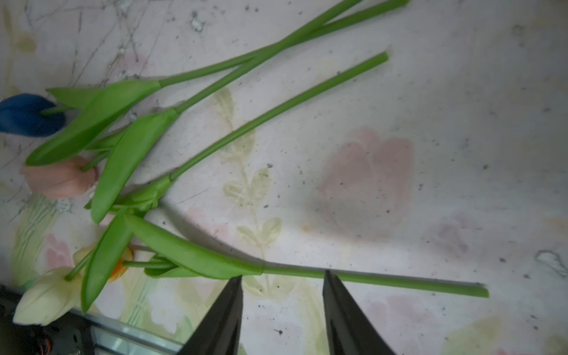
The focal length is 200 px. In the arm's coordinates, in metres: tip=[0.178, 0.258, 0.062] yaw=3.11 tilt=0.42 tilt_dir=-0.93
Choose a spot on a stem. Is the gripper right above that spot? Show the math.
Stem: pixel (381, 58)
Where the gripper would land: (301, 237)
Offset right in the image ≈ 0.044 m
Offset up in the image ≈ 0.107 m
Image right, in the arm's axes = (cos(yaw), sin(yaw)) = (cos(3.11), sin(3.11)) = (-1.000, 0.032)
Image up, in the arm's axes = (-sin(yaw), cos(yaw)) = (-0.032, -1.000)
Move = offset right * image right + offset up * image up = 0.044 * (-1.000, 0.032) + 0.107 * (-0.032, -1.000) = (-0.047, -0.106) m
Goal = tip + move = (0.178, 0.258) + (-0.047, -0.106) = (0.131, 0.152) m
Length of the move = sqrt((-0.047)^2 + (-0.106)^2) = 0.116 m
Lined up (within 0.02 m)? 0.116 >= 0.02, so no
